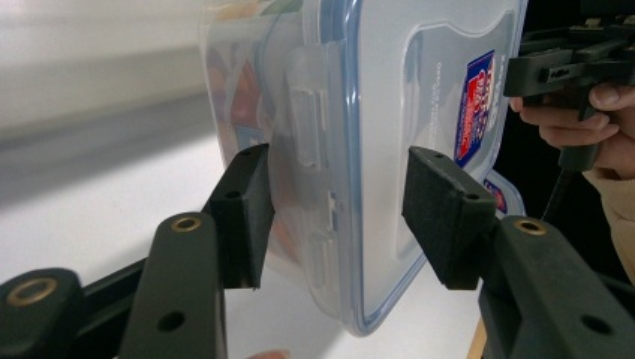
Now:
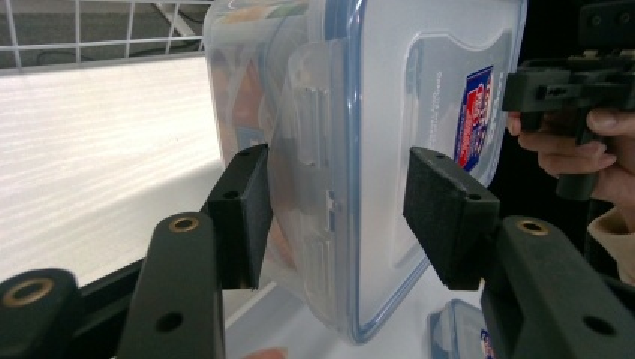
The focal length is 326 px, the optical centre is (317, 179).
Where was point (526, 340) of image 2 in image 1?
on the gripper
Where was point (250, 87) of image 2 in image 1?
moved
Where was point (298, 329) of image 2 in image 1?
hidden
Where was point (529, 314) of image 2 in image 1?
on the gripper
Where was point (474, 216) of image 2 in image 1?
on the gripper
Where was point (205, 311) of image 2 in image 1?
on the gripper
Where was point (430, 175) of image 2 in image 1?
on the gripper
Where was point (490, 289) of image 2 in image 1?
on the gripper
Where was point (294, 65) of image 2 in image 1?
moved
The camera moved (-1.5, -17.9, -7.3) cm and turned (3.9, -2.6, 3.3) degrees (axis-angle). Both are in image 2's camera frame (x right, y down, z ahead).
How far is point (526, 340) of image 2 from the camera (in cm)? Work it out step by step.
Match in image 1: it moves with the camera, so can't triangulate
Depth ≈ 5.9 cm
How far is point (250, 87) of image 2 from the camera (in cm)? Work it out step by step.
Match in image 1: it moved, so can't triangulate
Depth ≈ 12.8 cm
